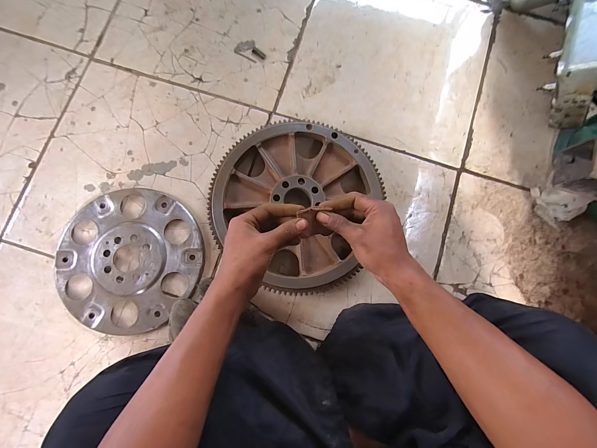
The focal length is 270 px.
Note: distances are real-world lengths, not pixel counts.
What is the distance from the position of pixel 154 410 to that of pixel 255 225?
0.21m

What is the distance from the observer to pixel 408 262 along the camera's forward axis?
0.31 metres

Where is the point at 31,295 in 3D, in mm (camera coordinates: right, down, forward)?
(-491, 131, 488)

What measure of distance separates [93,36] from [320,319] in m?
0.75

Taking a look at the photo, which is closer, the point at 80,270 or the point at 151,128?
the point at 80,270

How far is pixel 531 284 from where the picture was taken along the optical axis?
0.51 metres

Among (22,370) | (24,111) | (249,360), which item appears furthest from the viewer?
(24,111)

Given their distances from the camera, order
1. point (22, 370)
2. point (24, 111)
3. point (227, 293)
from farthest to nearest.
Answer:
point (24, 111), point (22, 370), point (227, 293)

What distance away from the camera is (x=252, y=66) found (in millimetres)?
564

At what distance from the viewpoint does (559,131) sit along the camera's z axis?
1.774ft

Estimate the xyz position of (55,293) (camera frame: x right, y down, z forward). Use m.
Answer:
(-0.447, 0.127, 0.489)

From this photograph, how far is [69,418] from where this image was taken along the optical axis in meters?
0.28

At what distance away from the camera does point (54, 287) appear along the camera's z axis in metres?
0.49

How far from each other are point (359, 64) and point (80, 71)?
1.927 ft

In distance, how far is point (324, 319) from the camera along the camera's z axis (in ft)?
1.63

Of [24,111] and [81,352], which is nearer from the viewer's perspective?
[81,352]

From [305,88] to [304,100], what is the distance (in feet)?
0.09

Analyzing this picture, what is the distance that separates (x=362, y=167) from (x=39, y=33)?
731 mm

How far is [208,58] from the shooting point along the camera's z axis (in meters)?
0.56

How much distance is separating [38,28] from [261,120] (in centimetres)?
51.4

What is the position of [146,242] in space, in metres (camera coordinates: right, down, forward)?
(-0.285, 0.035, 0.497)

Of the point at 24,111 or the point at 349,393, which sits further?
the point at 24,111

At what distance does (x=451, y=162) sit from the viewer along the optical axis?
54.4 centimetres
